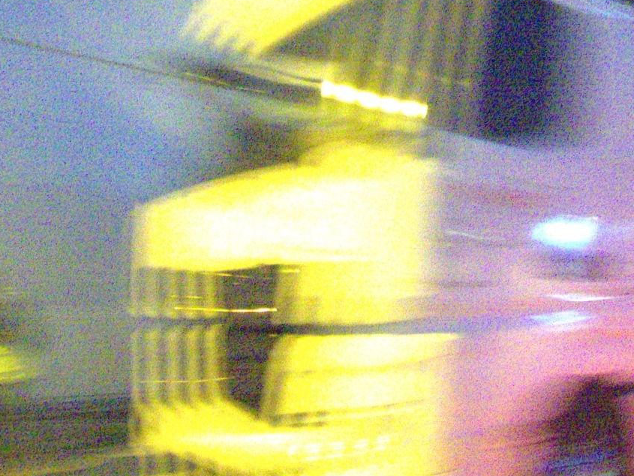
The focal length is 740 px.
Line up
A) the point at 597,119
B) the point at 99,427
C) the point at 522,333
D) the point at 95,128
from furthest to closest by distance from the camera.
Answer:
the point at 95,128 → the point at 99,427 → the point at 597,119 → the point at 522,333

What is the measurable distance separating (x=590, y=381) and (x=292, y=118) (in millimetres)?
2345

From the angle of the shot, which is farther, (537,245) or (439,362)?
(537,245)

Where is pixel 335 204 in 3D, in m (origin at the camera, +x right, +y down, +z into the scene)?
(0.09, -0.14, 3.29)

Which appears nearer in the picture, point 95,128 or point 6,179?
point 6,179

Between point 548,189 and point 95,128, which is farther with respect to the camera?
point 95,128

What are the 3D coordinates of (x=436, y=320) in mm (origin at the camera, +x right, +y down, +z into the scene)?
(530, 354, 3249)

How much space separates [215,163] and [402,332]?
1.76m

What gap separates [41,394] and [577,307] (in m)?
6.68

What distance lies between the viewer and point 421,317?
3235 mm

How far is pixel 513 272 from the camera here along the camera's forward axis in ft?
11.2

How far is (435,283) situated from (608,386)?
171cm

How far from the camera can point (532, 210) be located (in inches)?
138

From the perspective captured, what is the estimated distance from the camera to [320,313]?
328cm

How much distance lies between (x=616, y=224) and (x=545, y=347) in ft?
2.78

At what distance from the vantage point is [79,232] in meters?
8.86

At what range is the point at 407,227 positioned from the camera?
322 centimetres

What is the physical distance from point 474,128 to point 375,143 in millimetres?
458

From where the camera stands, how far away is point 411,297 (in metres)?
3.19

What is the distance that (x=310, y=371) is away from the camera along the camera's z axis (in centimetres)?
334

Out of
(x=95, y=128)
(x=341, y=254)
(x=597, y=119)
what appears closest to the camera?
(x=341, y=254)

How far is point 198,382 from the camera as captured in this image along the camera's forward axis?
4.38 meters

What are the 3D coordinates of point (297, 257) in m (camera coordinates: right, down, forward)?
(-0.08, 0.09, 3.55)
